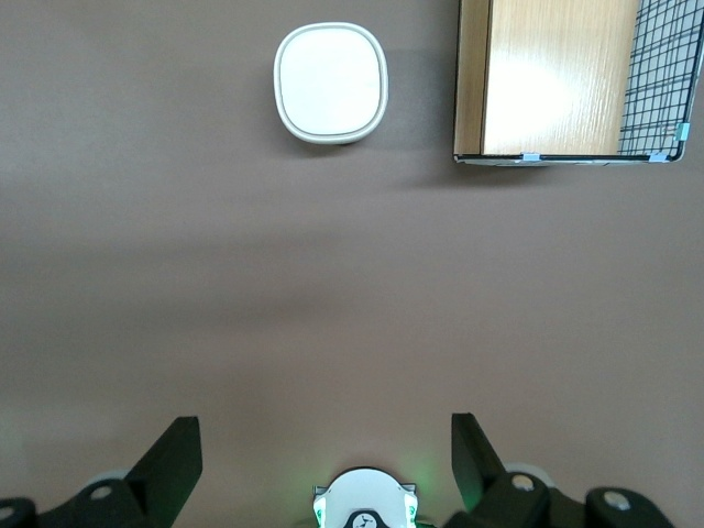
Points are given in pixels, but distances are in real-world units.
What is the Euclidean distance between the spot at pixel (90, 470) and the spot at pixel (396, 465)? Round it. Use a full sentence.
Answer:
Taking depth into account, the spot at pixel (90, 470) and the spot at pixel (396, 465) are 0.57 m apart.
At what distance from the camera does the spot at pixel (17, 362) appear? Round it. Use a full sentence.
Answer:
Looking through the camera, the spot at pixel (17, 362) is about 0.73 m away.
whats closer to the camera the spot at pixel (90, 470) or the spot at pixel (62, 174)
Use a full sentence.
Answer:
Of the spot at pixel (90, 470) and the spot at pixel (62, 174), the shallower in depth is the spot at pixel (62, 174).
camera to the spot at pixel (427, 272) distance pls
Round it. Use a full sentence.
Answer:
Looking through the camera, the spot at pixel (427, 272) is about 0.68 m away.
